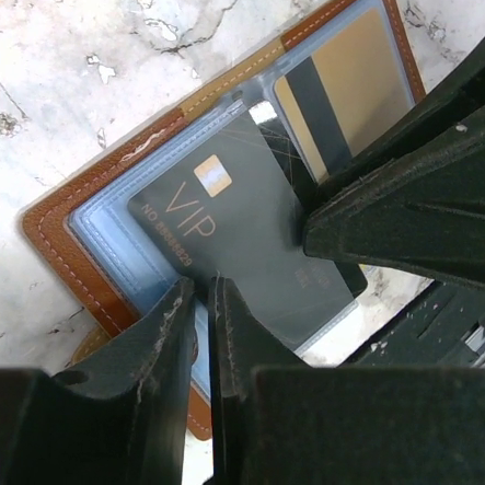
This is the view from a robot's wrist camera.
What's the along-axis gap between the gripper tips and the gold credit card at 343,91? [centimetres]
6.8 cm
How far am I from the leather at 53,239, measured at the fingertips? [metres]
0.047 m
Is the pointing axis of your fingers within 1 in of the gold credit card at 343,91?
No
